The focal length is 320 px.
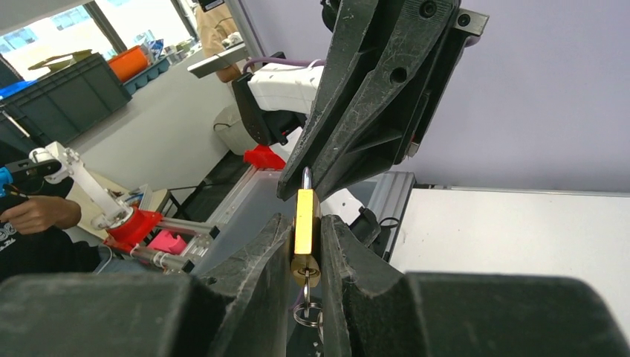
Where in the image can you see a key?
(306,286)

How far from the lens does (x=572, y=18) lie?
1.627 ft

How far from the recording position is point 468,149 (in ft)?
2.383

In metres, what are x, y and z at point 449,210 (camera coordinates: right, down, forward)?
(0.306, 0.076, 0.715)

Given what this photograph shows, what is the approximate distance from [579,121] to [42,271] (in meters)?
1.333

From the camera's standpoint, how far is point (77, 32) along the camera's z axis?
2172 millimetres

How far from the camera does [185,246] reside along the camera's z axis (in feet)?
3.080

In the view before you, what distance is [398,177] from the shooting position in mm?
848

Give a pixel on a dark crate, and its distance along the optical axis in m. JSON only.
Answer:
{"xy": [63, 93], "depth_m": 1.747}

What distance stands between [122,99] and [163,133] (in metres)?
0.376

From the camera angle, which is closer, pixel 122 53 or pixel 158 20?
pixel 122 53

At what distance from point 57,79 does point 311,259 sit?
218.6 centimetres

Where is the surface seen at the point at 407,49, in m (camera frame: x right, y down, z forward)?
(0.045, -0.061, 0.152)

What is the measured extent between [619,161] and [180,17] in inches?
122.86

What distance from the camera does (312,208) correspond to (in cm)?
13.6

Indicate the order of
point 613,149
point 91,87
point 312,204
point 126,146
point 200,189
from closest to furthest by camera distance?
point 312,204 < point 613,149 < point 91,87 < point 126,146 < point 200,189

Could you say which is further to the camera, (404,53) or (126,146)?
(126,146)

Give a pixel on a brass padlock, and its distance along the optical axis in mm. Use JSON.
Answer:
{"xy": [305, 223], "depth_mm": 130}

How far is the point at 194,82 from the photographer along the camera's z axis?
2568 mm

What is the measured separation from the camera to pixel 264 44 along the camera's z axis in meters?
0.753
